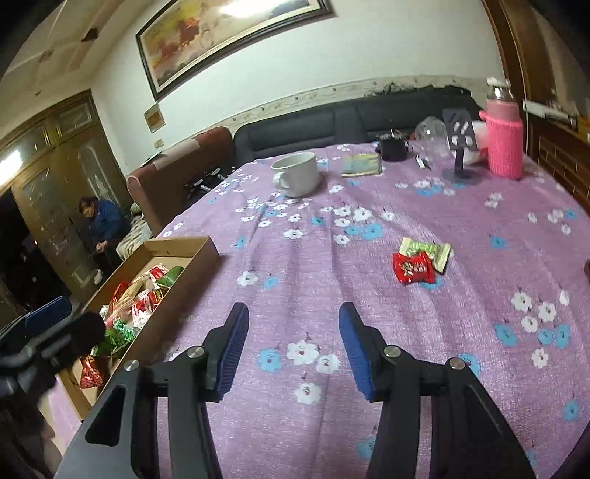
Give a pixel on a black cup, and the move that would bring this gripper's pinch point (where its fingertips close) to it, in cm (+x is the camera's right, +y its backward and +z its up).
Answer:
[392, 147], offset (20.8, -28.7, 25.2)

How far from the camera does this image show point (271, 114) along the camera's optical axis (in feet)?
5.182

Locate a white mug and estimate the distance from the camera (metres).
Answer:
(295, 172), 0.371 metres

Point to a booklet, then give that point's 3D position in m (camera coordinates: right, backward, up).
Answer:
[361, 164], at (0.143, -0.442, 0.179)

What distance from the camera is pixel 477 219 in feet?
0.730

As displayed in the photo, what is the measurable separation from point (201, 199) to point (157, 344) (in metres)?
0.451

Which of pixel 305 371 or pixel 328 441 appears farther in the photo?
pixel 305 371

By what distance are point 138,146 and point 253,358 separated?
10.455 feet

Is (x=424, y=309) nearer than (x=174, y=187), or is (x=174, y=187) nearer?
(x=424, y=309)

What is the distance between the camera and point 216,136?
1622mm

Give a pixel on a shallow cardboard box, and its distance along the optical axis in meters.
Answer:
[181,244], 0.336 meters

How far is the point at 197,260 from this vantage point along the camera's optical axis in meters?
0.279

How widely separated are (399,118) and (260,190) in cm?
113.6

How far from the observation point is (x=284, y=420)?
129 mm

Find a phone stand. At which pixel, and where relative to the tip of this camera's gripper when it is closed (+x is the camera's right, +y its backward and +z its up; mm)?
(460, 147), offset (284, -152, 210)

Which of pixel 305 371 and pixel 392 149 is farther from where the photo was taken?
pixel 392 149

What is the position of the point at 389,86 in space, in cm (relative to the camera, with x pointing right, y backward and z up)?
(63.4, -113.1, 108.9)

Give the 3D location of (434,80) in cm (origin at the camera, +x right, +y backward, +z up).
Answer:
(94.8, -98.8, 114.0)

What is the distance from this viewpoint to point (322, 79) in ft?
4.200

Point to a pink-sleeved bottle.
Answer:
[503,144]

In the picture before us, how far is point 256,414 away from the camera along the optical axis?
137mm

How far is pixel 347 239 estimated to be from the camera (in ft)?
0.884

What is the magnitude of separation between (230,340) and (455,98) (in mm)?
1616
